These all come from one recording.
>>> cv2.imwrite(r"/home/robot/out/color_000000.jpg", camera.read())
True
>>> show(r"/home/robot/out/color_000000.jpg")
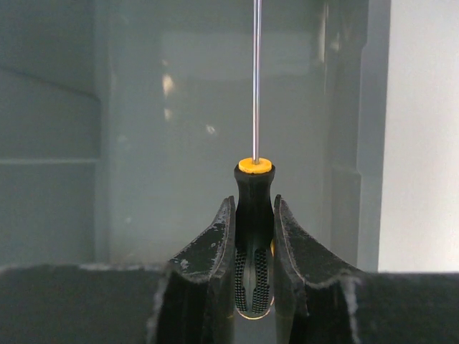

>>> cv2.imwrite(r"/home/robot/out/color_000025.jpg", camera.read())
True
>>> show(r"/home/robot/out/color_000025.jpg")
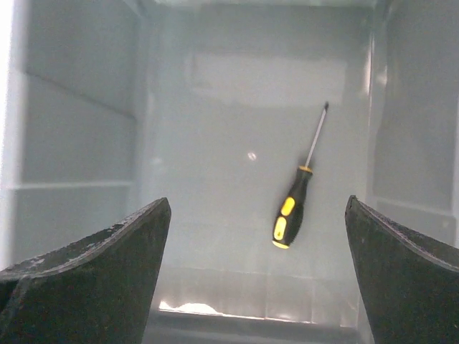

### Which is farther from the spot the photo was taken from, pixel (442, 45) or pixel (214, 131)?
Pixel (214, 131).

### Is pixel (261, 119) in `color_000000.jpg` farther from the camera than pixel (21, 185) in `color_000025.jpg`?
Yes.

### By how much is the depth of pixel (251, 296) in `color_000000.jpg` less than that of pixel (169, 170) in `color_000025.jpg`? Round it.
9 in.

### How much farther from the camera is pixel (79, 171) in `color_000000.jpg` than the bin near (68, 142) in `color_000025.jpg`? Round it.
4 in.

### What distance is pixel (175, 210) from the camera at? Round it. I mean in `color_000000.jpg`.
14 in.

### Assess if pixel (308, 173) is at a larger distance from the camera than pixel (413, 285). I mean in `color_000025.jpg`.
Yes.

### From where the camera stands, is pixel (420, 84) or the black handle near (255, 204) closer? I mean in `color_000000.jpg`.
The black handle near (255, 204).

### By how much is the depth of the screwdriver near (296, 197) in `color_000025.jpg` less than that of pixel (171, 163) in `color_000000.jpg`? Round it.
2 in.

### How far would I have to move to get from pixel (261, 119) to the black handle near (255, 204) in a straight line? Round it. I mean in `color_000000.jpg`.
9 in.

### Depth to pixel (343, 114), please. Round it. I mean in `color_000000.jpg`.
9 in.

